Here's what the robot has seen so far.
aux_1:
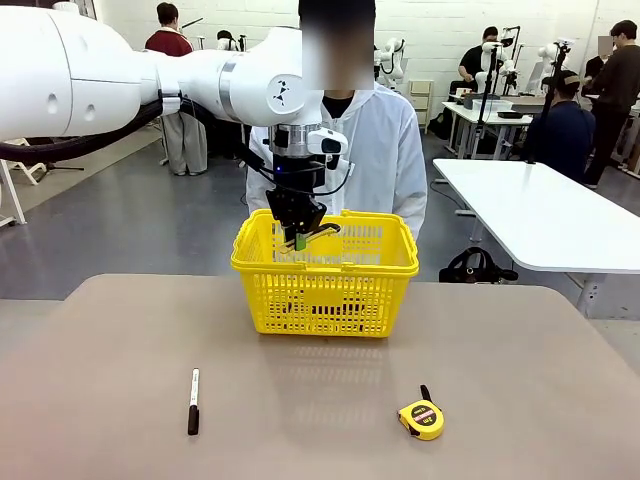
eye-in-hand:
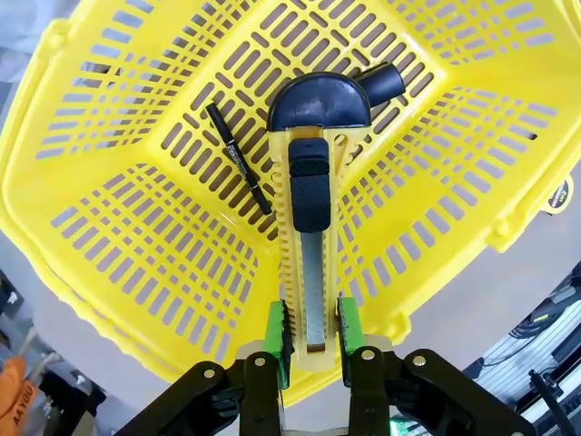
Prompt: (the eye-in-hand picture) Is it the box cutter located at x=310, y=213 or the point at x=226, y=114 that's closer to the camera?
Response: The nearer one is the box cutter located at x=310, y=213.

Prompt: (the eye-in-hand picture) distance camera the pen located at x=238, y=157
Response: Somewhere near 318 mm.

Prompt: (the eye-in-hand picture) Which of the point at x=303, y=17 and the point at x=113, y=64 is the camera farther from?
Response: The point at x=303, y=17, I'd say.

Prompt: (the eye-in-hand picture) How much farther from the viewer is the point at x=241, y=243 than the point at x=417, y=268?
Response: Close to 161 mm.

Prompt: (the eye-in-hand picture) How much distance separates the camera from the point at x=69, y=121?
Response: Its depth is about 182 mm.

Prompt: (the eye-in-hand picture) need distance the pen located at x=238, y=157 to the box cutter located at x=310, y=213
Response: 216 mm

